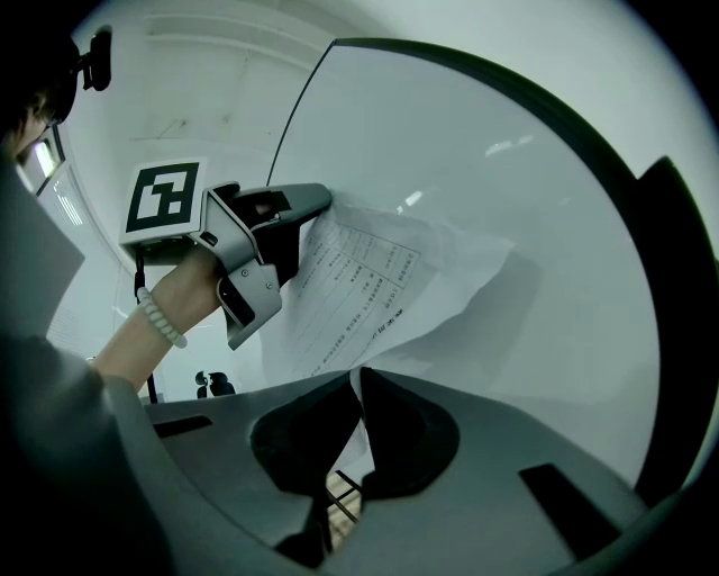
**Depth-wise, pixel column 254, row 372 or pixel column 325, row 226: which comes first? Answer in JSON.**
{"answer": "pixel column 325, row 226"}

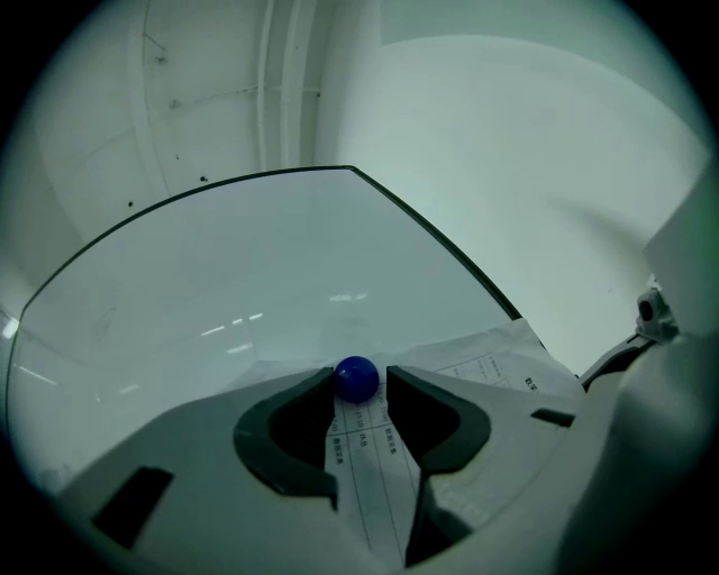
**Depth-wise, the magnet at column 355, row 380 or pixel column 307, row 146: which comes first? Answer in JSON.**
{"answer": "magnet at column 355, row 380"}

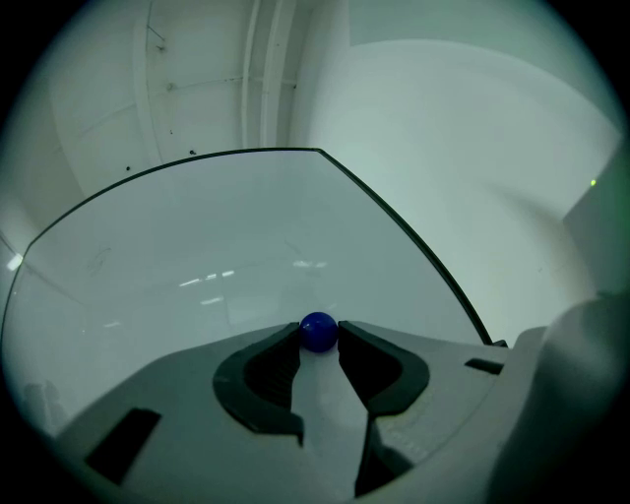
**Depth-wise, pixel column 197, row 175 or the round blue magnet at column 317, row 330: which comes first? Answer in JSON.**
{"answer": "round blue magnet at column 317, row 330"}

